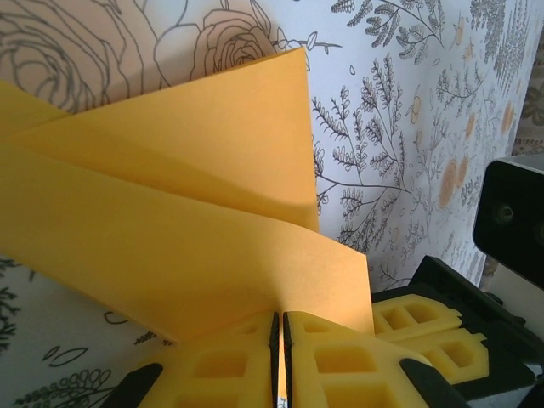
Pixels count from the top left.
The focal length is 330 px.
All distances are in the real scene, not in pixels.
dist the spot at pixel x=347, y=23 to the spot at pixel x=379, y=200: 3 inches
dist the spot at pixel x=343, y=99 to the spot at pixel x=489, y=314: 4 inches
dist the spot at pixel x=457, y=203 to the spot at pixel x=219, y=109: 11 inches
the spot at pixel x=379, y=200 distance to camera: 6 inches
